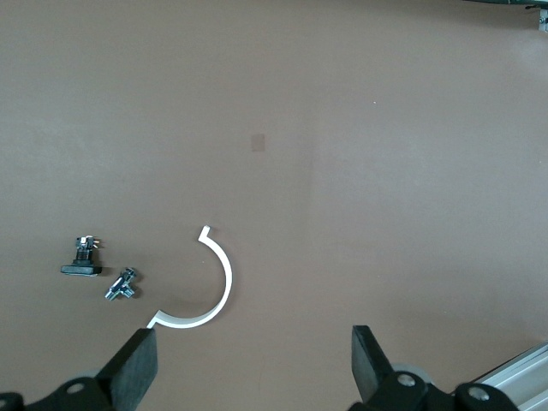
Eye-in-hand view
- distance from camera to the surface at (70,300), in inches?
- roughly 22.0 inches
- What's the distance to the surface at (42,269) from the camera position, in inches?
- roughly 21.8 inches
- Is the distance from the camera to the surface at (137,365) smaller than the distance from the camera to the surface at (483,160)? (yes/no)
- yes
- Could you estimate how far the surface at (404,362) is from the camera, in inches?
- roughly 23.4 inches
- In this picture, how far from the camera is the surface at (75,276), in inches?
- roughly 21.9 inches
